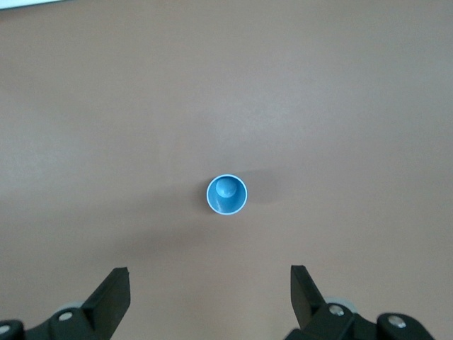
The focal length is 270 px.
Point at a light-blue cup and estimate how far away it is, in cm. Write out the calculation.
Location: (227, 190)
Edge pixels: (207, 194), (247, 194)
Size in the image = 247 - 207 = 40 px
Actual size ~ 8.8 cm
Depth = focal length * actual size / size in the image = 270 * 8.8 / 40 = 59.4 cm
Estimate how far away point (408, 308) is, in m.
0.653
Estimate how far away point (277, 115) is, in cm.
61.1
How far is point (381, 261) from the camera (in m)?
0.642
